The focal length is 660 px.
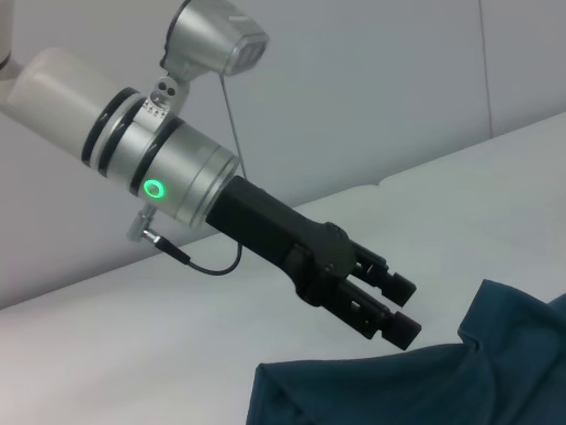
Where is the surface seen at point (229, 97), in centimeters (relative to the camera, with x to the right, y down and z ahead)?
(-6.4, -14.0, 80.7)

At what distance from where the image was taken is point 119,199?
2.594 feet

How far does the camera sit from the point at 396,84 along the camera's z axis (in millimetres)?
888

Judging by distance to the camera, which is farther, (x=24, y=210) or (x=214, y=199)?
(x=24, y=210)

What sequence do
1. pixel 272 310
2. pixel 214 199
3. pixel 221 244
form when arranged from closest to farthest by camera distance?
pixel 214 199, pixel 272 310, pixel 221 244

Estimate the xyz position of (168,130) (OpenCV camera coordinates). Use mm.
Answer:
(-75, -54, 438)

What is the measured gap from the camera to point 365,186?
35.90 inches

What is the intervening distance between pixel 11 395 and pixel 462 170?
0.584m

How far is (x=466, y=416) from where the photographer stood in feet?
1.434

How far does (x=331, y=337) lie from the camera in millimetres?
561

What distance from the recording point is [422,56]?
2.925ft

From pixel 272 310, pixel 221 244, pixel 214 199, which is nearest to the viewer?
pixel 214 199

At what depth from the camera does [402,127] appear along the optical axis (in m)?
0.911

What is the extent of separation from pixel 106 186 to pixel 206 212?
37.4cm

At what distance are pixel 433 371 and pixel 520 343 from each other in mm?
68

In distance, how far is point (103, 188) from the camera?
0.780m

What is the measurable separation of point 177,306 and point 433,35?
1.645 ft

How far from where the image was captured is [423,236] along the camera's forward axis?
2.314ft

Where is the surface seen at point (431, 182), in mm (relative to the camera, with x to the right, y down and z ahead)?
(190, -38, 844)

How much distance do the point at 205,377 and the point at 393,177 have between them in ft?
1.464

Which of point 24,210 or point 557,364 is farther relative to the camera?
point 24,210

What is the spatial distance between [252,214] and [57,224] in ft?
1.350

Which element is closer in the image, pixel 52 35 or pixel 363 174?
pixel 52 35
